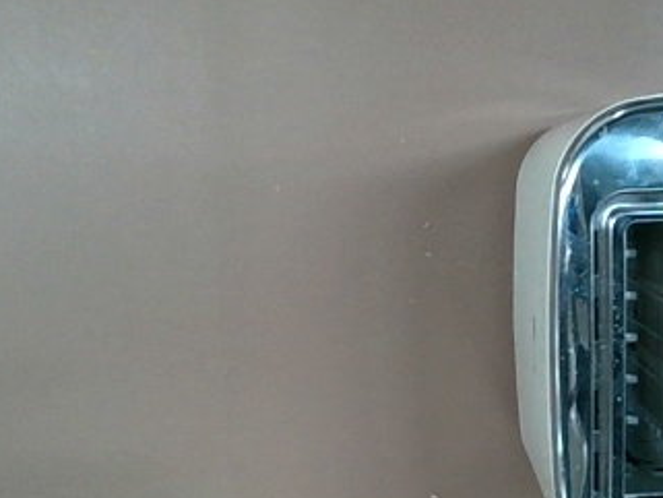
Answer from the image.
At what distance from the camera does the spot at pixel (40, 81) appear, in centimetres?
Its depth is about 57.6 centimetres.
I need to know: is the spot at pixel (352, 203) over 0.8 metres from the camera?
no
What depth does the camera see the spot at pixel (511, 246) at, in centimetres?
The depth is 54.9 centimetres.
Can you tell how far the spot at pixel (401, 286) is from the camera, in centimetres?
About 55.9 centimetres.
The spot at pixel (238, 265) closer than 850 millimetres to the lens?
yes
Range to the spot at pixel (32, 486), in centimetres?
Estimated at 59.9 centimetres.
